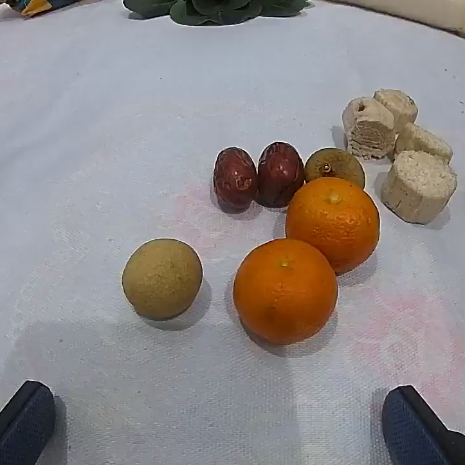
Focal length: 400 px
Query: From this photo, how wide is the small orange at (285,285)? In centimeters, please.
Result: 3.0 cm
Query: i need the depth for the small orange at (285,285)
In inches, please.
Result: 4.3 in
